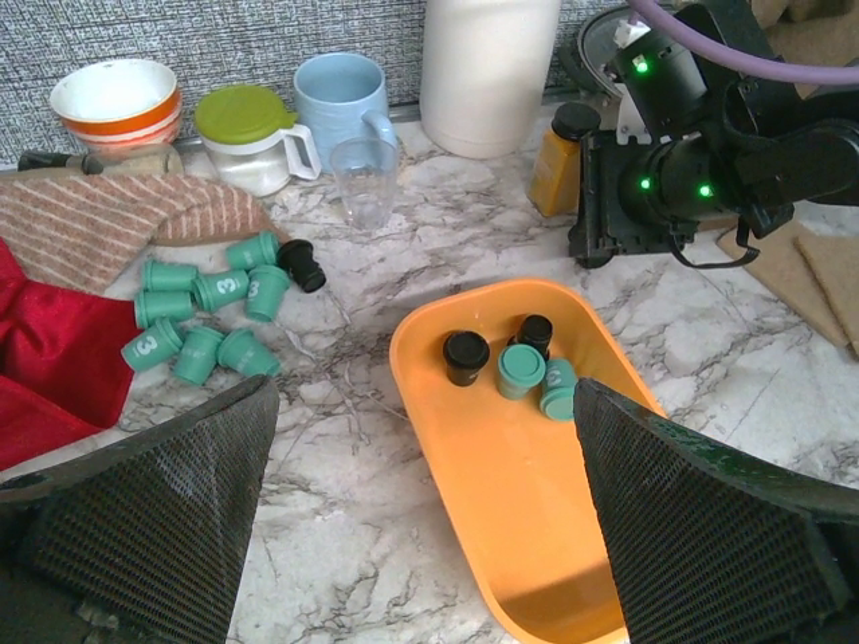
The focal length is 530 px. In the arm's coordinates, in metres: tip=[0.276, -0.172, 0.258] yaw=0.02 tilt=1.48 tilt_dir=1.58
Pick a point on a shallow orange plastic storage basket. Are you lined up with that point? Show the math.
Shallow orange plastic storage basket: at (505, 463)
Spot straight below the gripper: (396, 560)
Error right in the image ≈ 0.080 m
Error up in the image ≈ 0.068 m
Image right, in the arm's axes = (cos(yaw), sin(yaw)) = (cos(0.02), sin(0.02)) = (1.000, 0.020)
Image up, in the arm's axes = (-sin(yaw), cos(yaw)) = (-0.020, 1.000)
Move = error right * image right + error up * image up = 0.080 * (1.000, 0.020) + 0.068 * (-0.020, 1.000) = (0.079, 0.070) m
Target = tip + move = (0.276, -0.172) + (0.079, 0.070) = (0.355, -0.102) m
Distance to move = sqrt(0.079^2 + 0.070^2) = 0.106 m
Lined up (within 0.02 m)? 0.106 >= 0.02, so no
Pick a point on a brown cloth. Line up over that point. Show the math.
Brown cloth: at (73, 231)
Spot straight below the gripper: (396, 560)
Error right in the image ≈ -0.289 m
Error up in the image ≈ 0.254 m
Image right, in the arm's axes = (cos(yaw), sin(yaw)) = (cos(0.02), sin(0.02)) = (1.000, 0.020)
Image up, in the arm's axes = (-sin(yaw), cos(yaw)) = (-0.020, 1.000)
Move = error right * image right + error up * image up = -0.289 * (1.000, 0.020) + 0.254 * (-0.020, 1.000) = (-0.294, 0.248) m
Target = tip + move = (0.276, -0.172) + (-0.294, 0.248) = (-0.018, 0.076) m
Distance to move = sqrt((-0.294)^2 + 0.248^2) = 0.385 m
Lined up before moving (within 0.02 m)? 0.385 >= 0.02, so no
